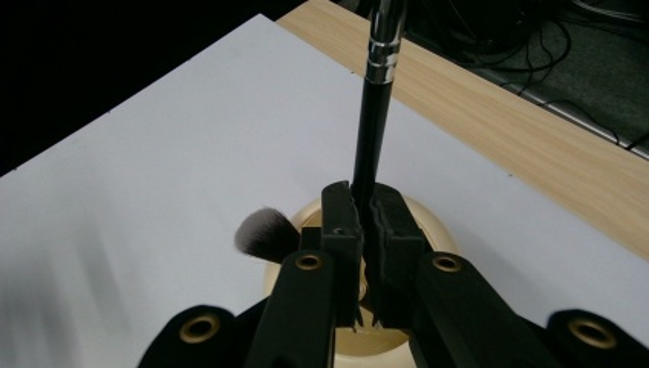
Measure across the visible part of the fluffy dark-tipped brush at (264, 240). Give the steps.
Actual size ≈ 2.3 cm
Opposite edges: (250, 255), (287, 218)
Size in the image = sqrt((287 - 250)^2 + (255 - 218)^2) = 52 px
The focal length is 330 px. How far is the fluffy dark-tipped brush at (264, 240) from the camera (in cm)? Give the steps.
Distance = focal length * actual size / size in the image = 330 * 2.3 / 52 = 14.6 cm
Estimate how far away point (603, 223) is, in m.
0.27
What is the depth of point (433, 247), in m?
0.16
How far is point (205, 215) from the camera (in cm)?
31.8
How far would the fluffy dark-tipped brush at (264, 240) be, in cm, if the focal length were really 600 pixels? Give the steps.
Distance = focal length * actual size / size in the image = 600 * 2.3 / 52 = 26.5 cm
